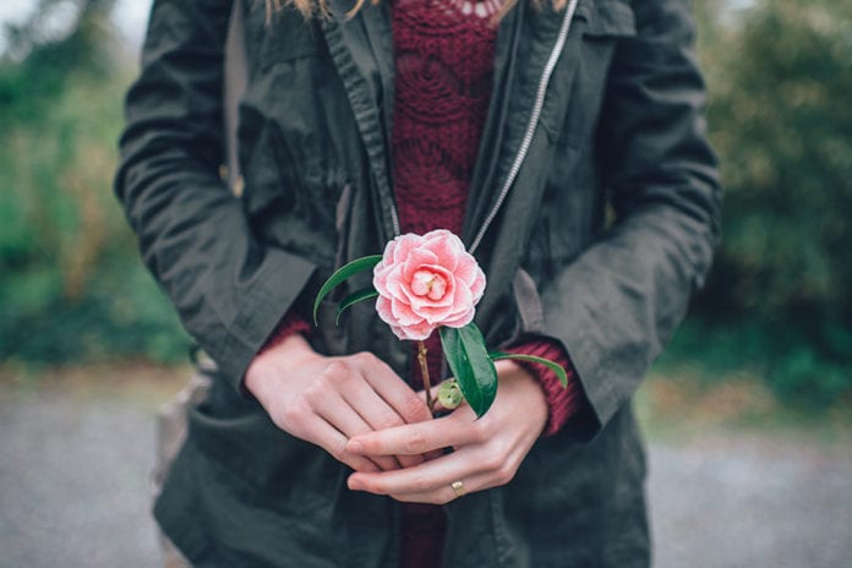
How wide does the pink camellia flower seen at (x=426, y=284) measure?
=> roughly 8.0 cm
How far would I have to move to get from the pink camellia flower seen at (x=426, y=284) to the green leaf seen at (x=470, y=365) in a straight line?
=> roughly 7.1 cm
Quick one: depth of the sweater cuff seen at (x=551, y=382)?
=> 100.7 cm from the camera.
